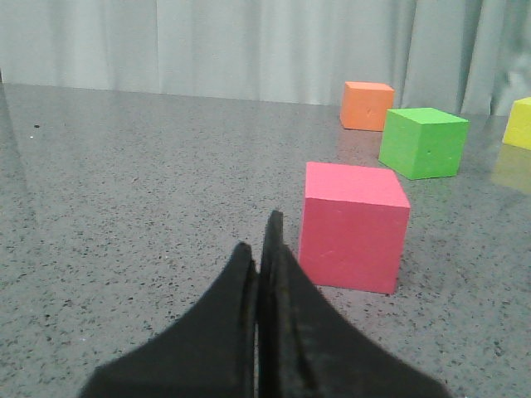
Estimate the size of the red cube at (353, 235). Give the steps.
Real size ≈ 8.2 cm
Endpoints: (348, 287), (360, 166)
Size in the image = √((360 − 348)² + (287 − 166)²) = 122 px
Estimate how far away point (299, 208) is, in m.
0.355
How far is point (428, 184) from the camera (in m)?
0.422
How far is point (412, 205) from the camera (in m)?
0.374
